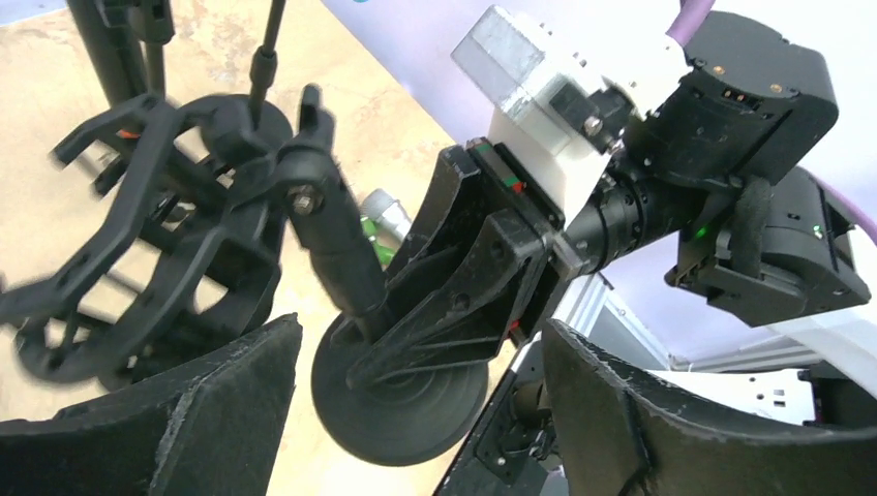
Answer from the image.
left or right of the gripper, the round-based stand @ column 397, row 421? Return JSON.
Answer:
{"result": "left"}
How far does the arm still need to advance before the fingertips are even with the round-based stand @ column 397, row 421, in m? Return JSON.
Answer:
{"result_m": 0.015}
